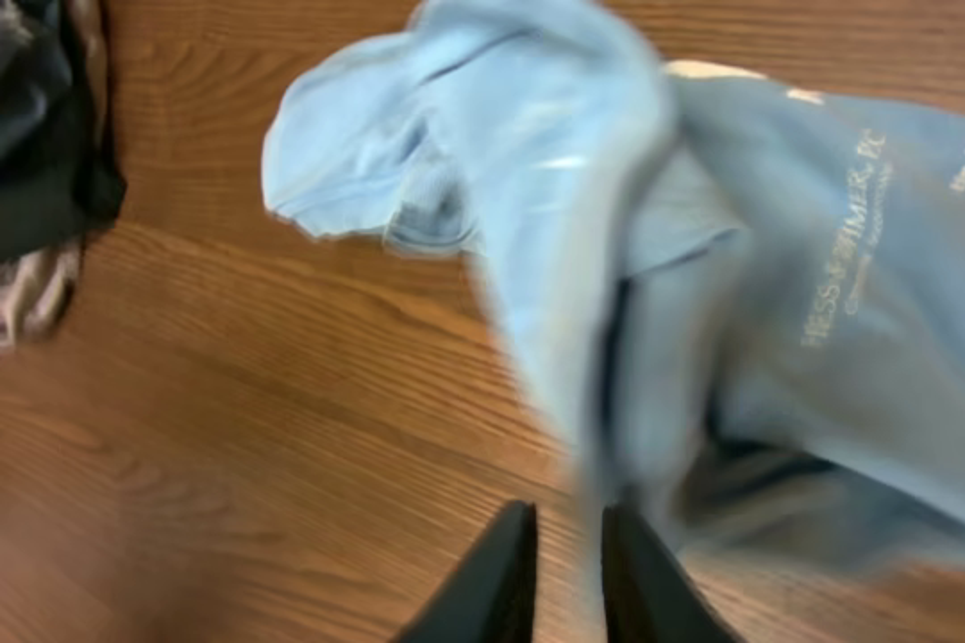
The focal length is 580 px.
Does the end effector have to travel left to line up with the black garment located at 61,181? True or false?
True.

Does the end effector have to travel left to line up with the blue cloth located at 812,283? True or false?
False.

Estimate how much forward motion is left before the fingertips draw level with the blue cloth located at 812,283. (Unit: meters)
0.125 meters.

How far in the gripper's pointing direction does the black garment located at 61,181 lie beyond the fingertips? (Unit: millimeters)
302 millimeters.

